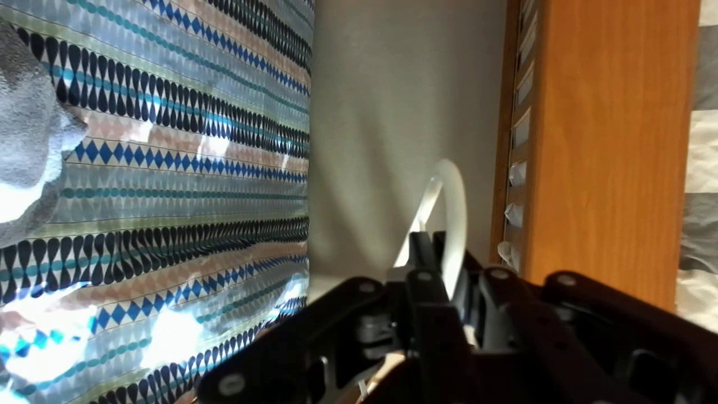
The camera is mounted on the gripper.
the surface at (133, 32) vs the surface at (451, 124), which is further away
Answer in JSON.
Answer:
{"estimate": "surface at (451, 124)"}
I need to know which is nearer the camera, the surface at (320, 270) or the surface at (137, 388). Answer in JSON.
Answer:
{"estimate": "surface at (137, 388)"}
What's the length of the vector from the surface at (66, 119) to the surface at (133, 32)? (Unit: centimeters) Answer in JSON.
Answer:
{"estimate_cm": 23.4}
